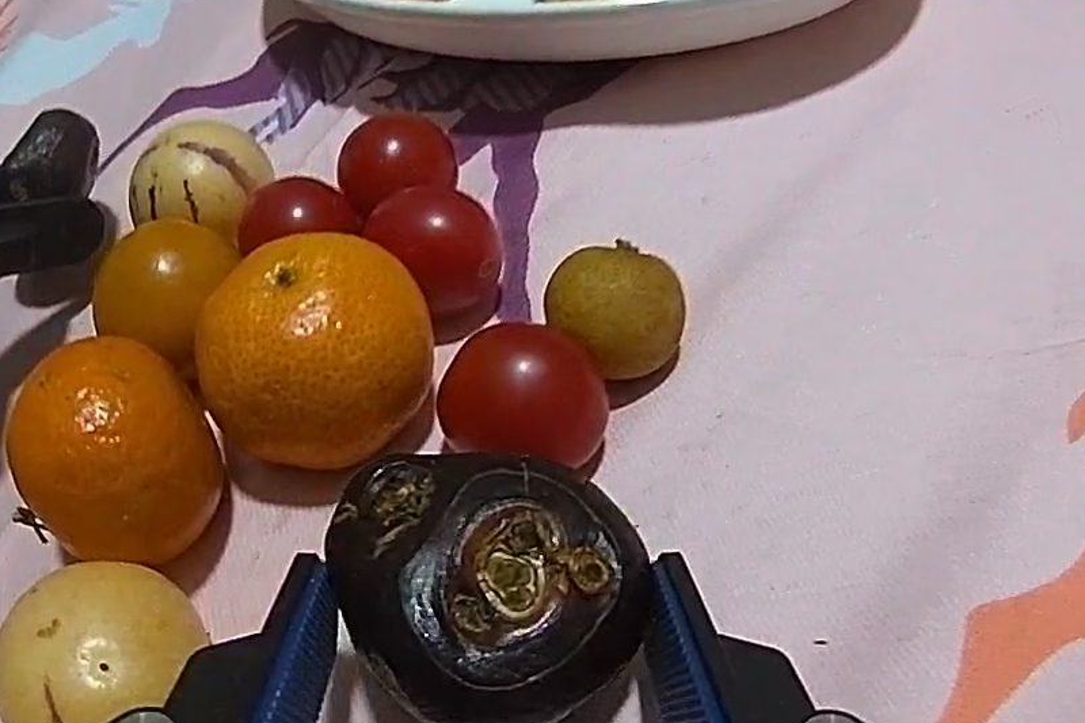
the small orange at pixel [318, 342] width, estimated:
44 mm.
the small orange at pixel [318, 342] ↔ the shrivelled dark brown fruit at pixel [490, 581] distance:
57 mm.
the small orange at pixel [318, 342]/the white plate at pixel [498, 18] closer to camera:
The small orange.
